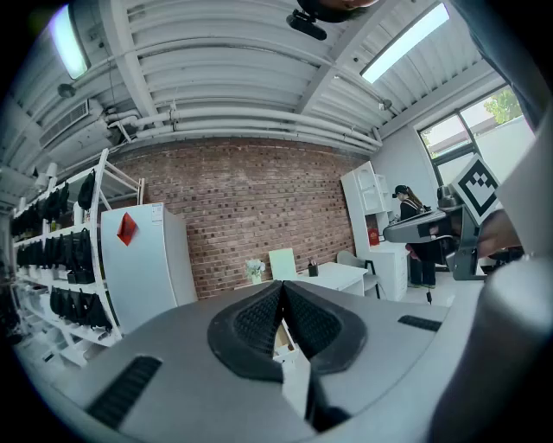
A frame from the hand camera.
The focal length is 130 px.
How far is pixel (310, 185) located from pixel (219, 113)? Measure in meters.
1.388 meters
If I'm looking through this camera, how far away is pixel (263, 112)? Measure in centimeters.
115.9 centimeters
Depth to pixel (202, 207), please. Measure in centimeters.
123.3 centimeters
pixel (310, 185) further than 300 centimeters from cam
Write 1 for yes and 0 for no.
0
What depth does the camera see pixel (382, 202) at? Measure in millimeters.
1361 millimeters
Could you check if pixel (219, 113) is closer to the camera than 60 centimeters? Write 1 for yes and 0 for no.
0
